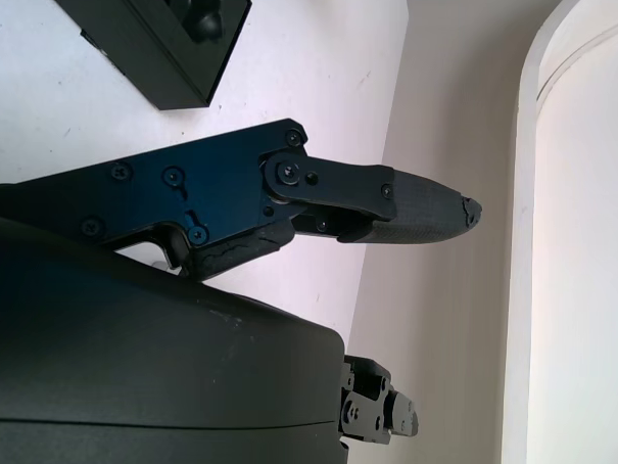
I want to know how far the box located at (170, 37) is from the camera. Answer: Somewhere near 19.6 cm.
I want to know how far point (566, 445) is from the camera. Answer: Somewhere near 62.9 cm.
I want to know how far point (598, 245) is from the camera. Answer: Somewhere near 70.1 cm.
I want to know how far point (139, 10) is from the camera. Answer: Somewhere near 17.9 cm.
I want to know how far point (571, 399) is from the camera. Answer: Somewhere near 64.4 cm.
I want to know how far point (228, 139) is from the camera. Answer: Somewhere near 8.7 cm.
